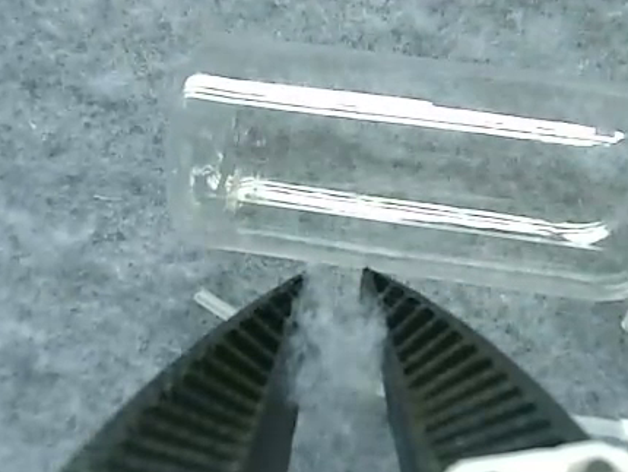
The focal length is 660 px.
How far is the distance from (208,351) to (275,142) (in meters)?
0.055

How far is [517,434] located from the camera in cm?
8.8

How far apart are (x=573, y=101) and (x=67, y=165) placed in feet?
0.382

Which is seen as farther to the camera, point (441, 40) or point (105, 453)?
point (441, 40)

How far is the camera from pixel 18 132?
0.159 meters

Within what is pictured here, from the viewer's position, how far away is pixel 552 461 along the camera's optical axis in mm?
77

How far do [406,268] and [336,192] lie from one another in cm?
2.3

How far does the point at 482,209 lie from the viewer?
0.466ft

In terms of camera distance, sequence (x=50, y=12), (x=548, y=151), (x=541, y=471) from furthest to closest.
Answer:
(x=50, y=12) → (x=548, y=151) → (x=541, y=471)

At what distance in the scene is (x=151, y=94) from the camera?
156 mm

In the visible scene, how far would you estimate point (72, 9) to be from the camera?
16.1 cm

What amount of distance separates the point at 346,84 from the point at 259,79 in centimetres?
2.0

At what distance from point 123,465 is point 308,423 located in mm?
62

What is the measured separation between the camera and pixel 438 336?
0.366 feet

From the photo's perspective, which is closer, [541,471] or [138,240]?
[541,471]

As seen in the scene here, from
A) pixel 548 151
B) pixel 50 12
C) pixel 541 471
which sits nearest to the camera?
pixel 541 471

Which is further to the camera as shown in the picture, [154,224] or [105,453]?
[154,224]

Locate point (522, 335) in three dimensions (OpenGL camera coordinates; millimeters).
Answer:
(45, -21, -141)

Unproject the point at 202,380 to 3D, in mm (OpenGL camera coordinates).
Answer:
(-17, -22, -106)

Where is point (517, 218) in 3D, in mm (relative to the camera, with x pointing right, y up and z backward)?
(44, 4, -141)

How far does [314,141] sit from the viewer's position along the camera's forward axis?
0.147 meters

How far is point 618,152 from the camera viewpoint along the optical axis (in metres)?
0.139

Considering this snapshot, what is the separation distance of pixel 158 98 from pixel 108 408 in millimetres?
70
